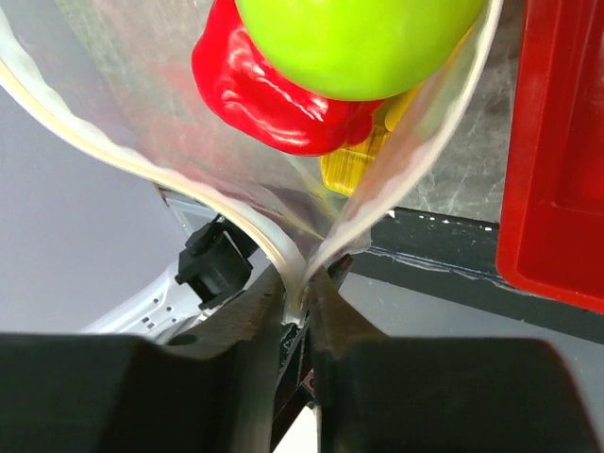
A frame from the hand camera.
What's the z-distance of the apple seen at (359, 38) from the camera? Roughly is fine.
From the viewpoint of this photo, the apple seen at (359, 38) is 10 cm away.

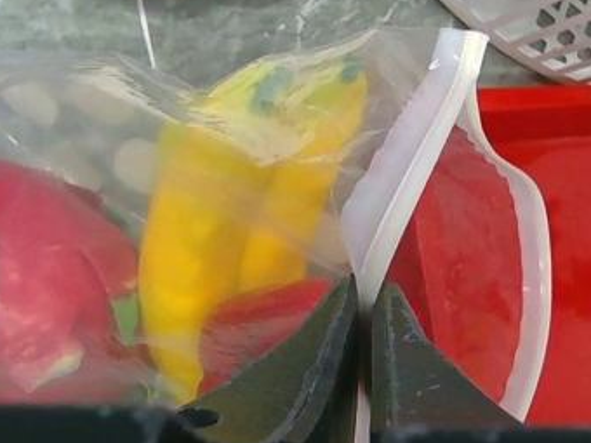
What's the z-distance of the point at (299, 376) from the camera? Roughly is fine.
From the viewpoint of this photo, the point at (299, 376) is 9 cm away.

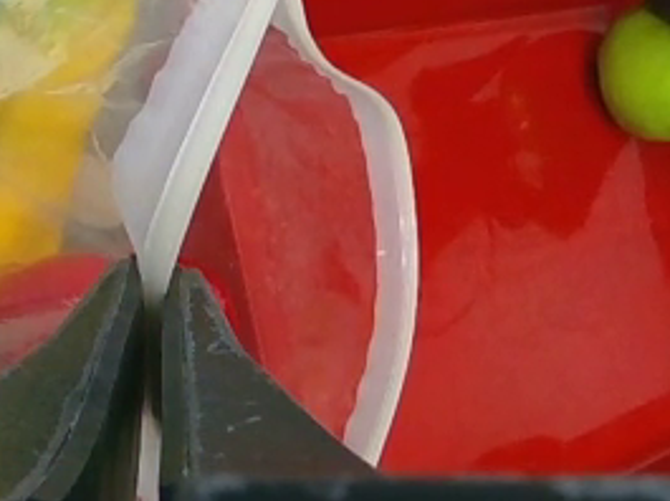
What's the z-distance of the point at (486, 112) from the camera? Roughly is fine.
From the viewpoint of this photo, the point at (486, 112) is 52 cm away.

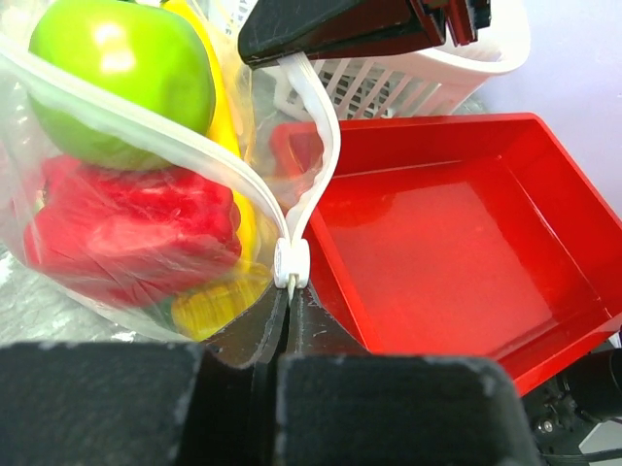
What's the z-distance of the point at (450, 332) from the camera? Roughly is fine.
From the viewpoint of this photo, the point at (450, 332) is 40 cm away.

